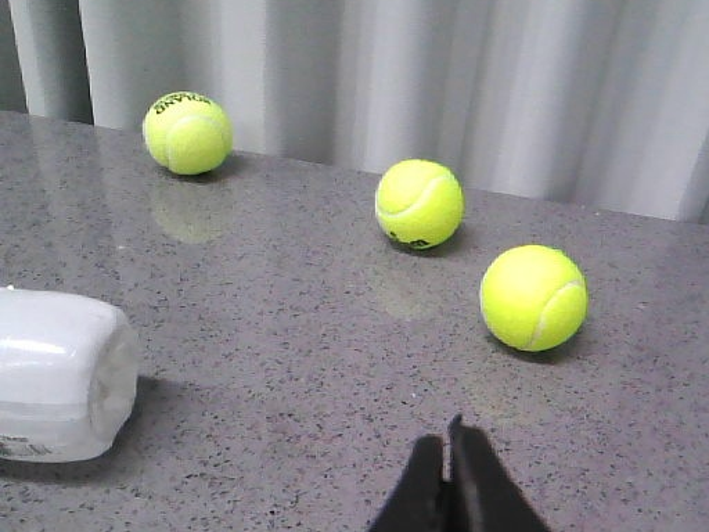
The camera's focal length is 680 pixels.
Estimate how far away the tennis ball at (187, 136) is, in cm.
54.6
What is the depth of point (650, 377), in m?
0.430
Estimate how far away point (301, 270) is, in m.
0.479
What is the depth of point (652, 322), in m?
0.487
